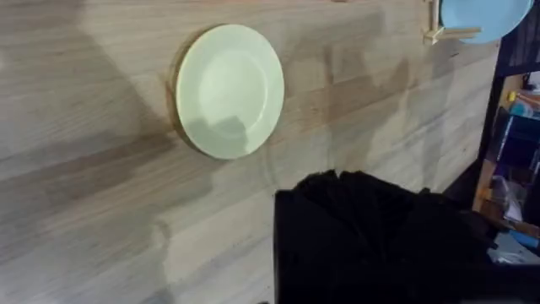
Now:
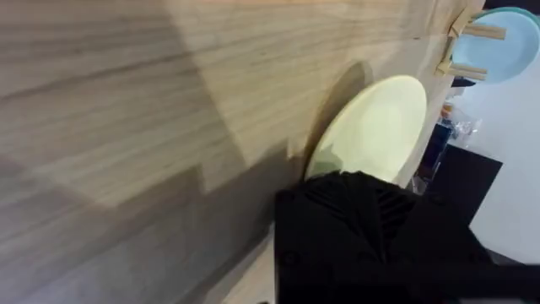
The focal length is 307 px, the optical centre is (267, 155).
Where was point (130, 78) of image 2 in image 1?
out of view
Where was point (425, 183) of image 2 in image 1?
[525, 188]
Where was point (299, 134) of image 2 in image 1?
[163, 65]
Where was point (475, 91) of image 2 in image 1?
out of view
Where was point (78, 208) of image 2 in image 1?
out of view
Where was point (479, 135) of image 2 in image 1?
out of view
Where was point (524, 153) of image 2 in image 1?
out of view
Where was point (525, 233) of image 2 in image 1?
out of view
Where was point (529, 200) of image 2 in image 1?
out of view
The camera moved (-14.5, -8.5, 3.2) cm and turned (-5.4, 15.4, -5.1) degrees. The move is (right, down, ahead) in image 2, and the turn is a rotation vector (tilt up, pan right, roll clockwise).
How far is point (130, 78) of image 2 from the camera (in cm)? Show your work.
Match in image 1: out of view, so can't triangulate
Depth by eye ≈ 7.2 cm
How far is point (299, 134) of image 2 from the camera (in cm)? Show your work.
Match in image 1: (163, 65)
Lens distortion: small
Without the rotation = (163, 65) rotated by (5.4, -15.4, 5.1) degrees = (65, 2)
Disparity in x = 65 - 299 = -234 px
Pixels from centre = 65 - 267 = -202 px
Depth = (focal length * move right - pixels from centre * move ahead) / disparity = (307 * (-14.5) - (-202) * 3.2) / (-234) = (-4451.5 - (-646.4)) / (-234) = -3805.1 / (-234) = 16.3 cm
